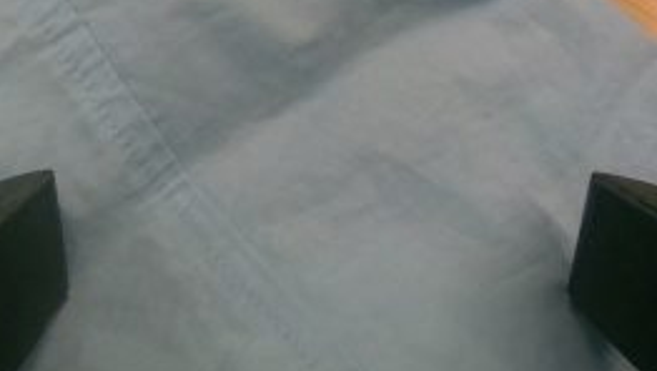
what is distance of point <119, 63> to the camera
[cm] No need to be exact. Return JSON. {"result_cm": 10}
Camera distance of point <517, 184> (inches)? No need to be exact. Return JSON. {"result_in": 4}
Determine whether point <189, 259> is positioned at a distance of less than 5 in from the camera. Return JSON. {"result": true}
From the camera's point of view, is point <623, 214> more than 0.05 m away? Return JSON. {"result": true}
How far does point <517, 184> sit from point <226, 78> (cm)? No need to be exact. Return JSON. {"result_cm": 5}
